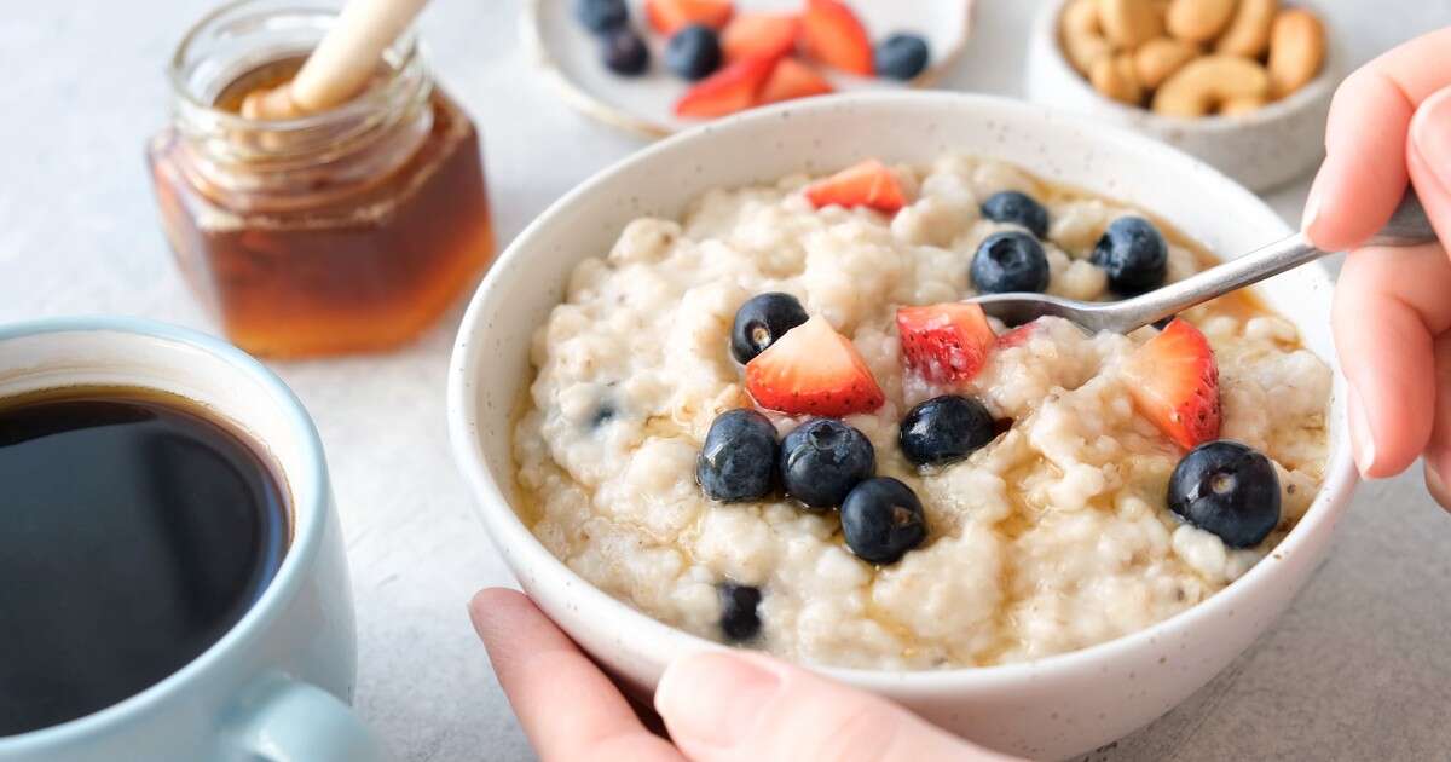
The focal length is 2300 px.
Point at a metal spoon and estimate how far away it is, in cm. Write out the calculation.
Pixel: (1203, 283)
Edges: (967, 300), (1429, 226)
Size in the image = sqrt((1429 - 967)^2 + (300 - 226)^2) = 468 px
Physical size: about 7.7 cm
Distance = focal length * physical size / size in the image = 2300 * 7.7 / 468 = 37.8 cm
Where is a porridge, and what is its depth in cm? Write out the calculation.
Pixel: (908, 423)
Edges: (525, 407), (1321, 436)
Size in the image = sqrt((1321 - 525)^2 + (436 - 407)^2) = 797 px
Physical size: about 12.7 cm
Distance = focal length * physical size / size in the image = 2300 * 12.7 / 797 = 36.6 cm
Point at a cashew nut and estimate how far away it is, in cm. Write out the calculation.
Pixel: (1210, 85)
Edges: (1154, 100), (1269, 73)
Size in the image = sqrt((1269 - 1154)^2 + (100 - 73)^2) = 118 px
Physical size: about 2.6 cm
Distance = focal length * physical size / size in the image = 2300 * 2.6 / 118 = 50.7 cm
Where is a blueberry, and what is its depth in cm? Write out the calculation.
Pixel: (1226, 492)
Edges: (1178, 463), (1278, 521)
Size in the image = sqrt((1278 - 1178)^2 + (521 - 463)^2) = 116 px
Physical size: about 1.8 cm
Distance = focal length * physical size / size in the image = 2300 * 1.8 / 116 = 35.7 cm
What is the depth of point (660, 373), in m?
0.38
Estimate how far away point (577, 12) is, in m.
0.55
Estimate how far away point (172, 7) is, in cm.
57.1
